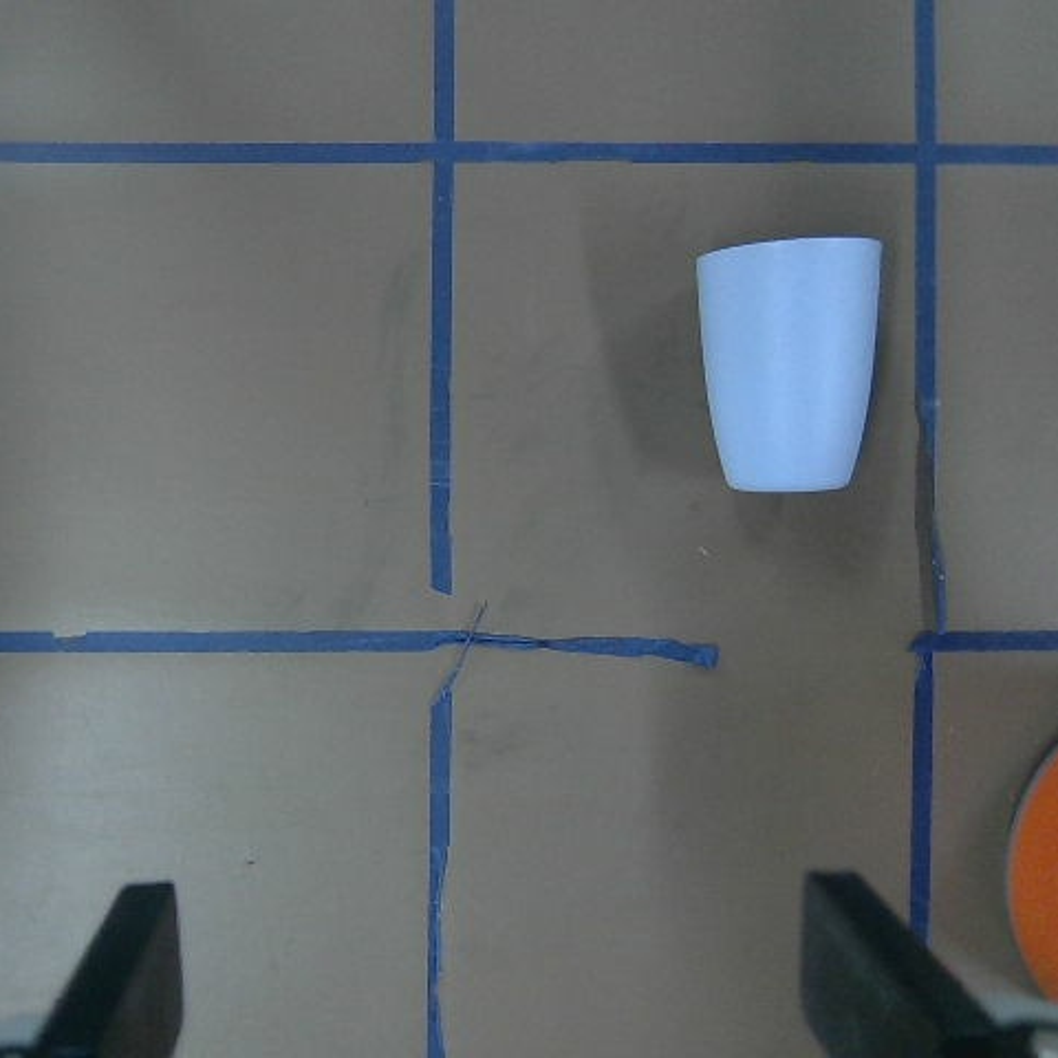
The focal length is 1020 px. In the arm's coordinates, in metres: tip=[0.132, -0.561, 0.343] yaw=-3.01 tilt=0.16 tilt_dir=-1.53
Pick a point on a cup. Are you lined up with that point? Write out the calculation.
Cup: at (787, 307)
Spot straight below the gripper: (431, 685)
Error right in the image ≈ 0.155 m
Error up in the image ≈ 0.164 m
Image right, in the arm's axes = (cos(yaw), sin(yaw)) = (cos(-3.01), sin(-3.01)) = (-0.991, -0.131)
Image up, in the arm's axes = (-sin(yaw), cos(yaw)) = (0.131, -0.991)
Move = error right × image right + error up × image up = 0.155 × (-0.991, -0.131) + 0.164 × (0.131, -0.991) = (-0.132, -0.183) m
New position = tip + move = (0.132, -0.561) + (-0.132, -0.183) = (0.000, -0.744) m
Length of the move = √((-0.132)² + (-0.183)²) = 0.226 m
Lined up (within 0.02 m)? 0.226 ≥ 0.02, so no
